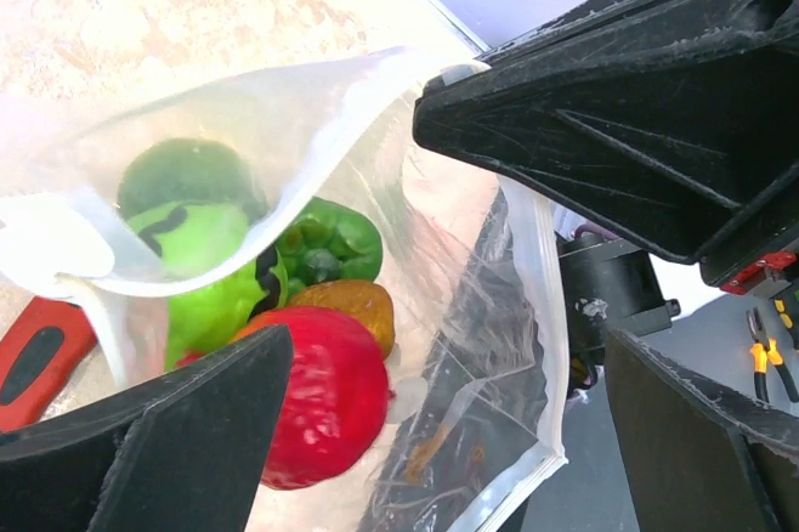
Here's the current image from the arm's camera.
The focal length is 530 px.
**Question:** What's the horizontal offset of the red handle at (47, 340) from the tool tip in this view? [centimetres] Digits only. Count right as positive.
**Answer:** -21.3

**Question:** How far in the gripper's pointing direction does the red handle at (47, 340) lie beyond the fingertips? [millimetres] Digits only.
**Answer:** 64

